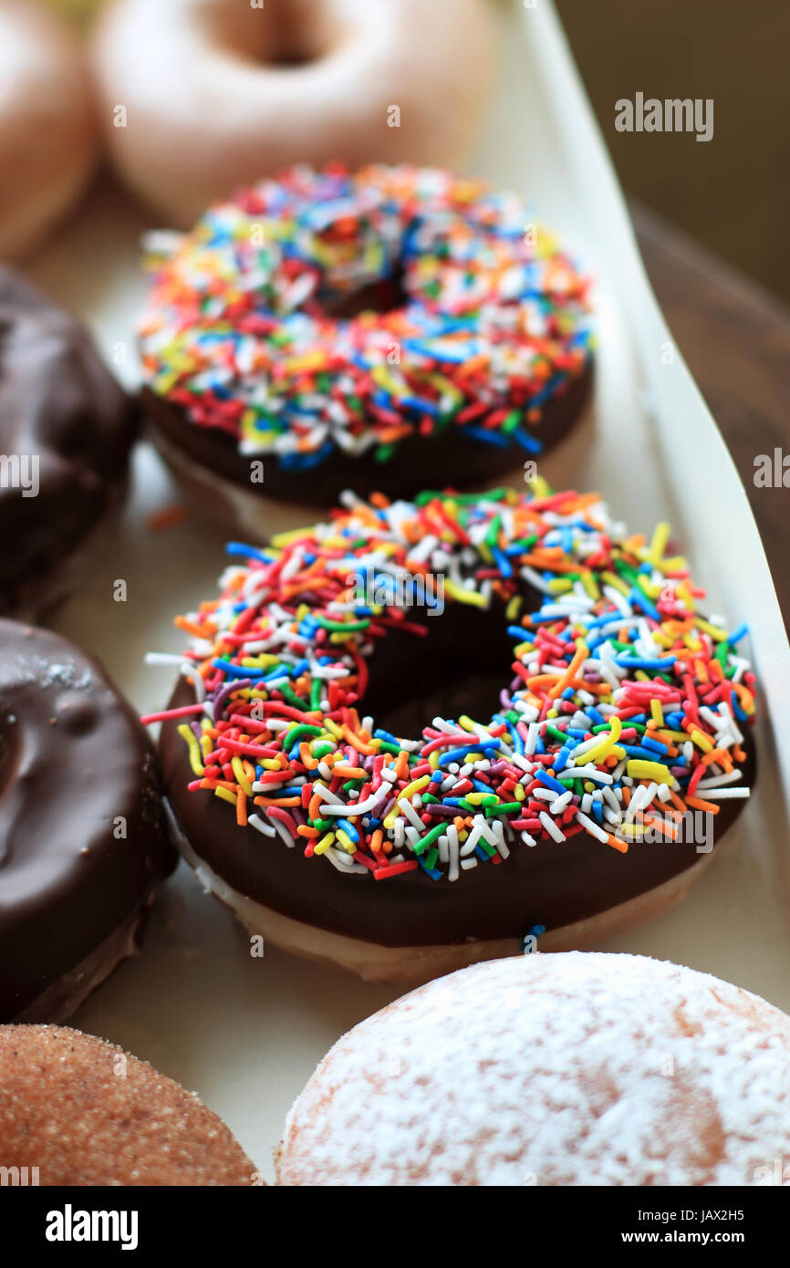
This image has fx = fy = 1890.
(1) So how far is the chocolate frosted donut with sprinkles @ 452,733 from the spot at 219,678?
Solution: Straight line: 1.5 inches.
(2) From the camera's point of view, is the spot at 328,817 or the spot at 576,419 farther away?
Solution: The spot at 576,419 sits farther back.
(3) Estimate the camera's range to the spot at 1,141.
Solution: Roughly 15.2 inches from the viewpoint.
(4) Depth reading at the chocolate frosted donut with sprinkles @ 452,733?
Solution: Close to 11.1 inches.
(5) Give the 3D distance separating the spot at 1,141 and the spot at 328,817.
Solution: Approximately 7.2 inches.
